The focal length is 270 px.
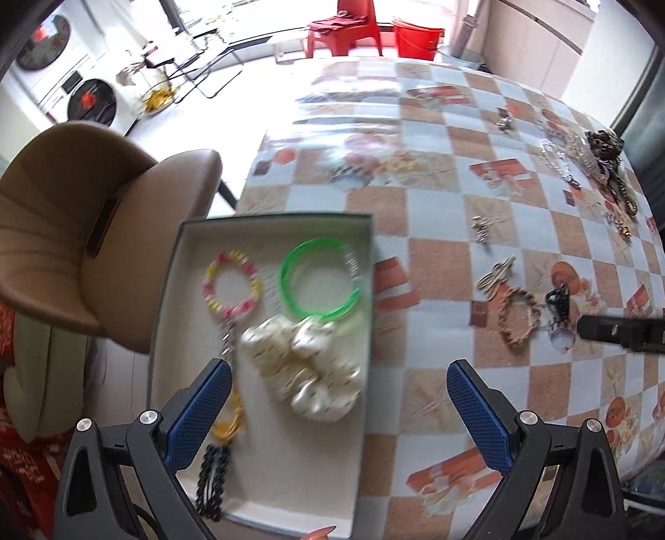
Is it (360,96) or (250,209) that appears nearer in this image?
(250,209)

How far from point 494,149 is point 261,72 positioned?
1.834m

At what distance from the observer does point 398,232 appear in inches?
10.38

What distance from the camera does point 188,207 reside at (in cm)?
48.1

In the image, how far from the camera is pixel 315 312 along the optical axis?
23.7 cm

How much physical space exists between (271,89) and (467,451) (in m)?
1.783

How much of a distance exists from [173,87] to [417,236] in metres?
2.425

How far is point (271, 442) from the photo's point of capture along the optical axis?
19.8 centimetres

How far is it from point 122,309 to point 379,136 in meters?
0.557

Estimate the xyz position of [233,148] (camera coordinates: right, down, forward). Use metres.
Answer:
(-0.489, -0.602, 1.152)

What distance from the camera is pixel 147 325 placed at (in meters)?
0.394

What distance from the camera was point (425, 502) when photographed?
0.532 feet

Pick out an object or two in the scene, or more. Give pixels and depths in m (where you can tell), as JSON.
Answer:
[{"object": "shallow white tray", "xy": [267, 474], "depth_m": 0.187}, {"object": "white dotted scrunchie", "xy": [306, 375], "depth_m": 0.195}, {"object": "green bangle", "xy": [321, 282]}, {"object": "black hair clip", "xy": [213, 482], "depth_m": 0.167}, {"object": "yellow hair tie", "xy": [229, 426]}, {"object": "tan padded chair", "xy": [78, 233]}]

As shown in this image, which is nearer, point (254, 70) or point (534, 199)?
point (534, 199)

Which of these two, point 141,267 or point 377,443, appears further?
point 141,267

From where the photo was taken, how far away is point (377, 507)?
0.547 ft

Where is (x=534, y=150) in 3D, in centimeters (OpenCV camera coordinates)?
(30.5, -19.0, 28.9)

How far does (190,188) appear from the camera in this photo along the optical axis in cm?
49.9
